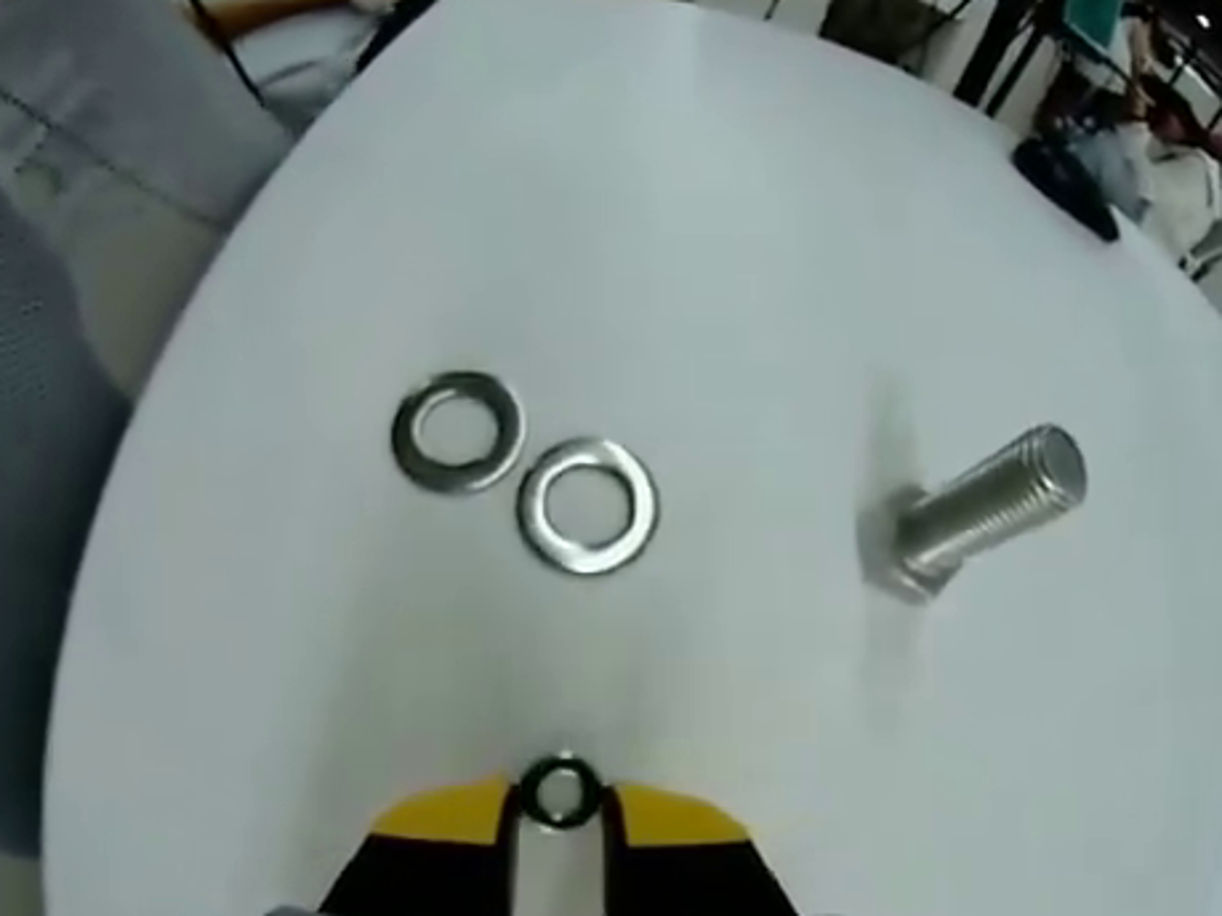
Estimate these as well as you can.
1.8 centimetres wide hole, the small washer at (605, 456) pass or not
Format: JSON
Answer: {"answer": false}
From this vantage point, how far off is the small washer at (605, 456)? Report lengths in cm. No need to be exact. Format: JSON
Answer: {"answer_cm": 14}
